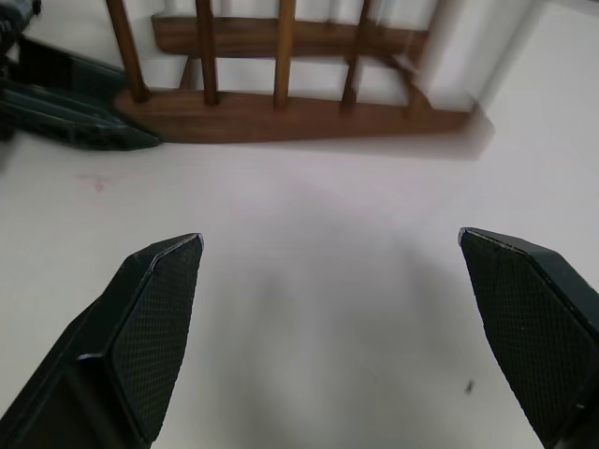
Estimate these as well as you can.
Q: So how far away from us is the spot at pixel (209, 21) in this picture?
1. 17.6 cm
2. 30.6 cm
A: 1.
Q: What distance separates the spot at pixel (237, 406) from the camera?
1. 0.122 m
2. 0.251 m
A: 1.
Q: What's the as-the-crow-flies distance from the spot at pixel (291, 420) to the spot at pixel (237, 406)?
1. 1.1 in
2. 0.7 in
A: 2.
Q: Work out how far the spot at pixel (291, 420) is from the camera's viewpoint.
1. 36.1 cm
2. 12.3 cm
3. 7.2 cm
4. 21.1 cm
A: 2.
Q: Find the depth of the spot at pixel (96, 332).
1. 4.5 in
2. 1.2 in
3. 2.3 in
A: 3.
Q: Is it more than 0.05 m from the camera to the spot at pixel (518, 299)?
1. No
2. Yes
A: 2.
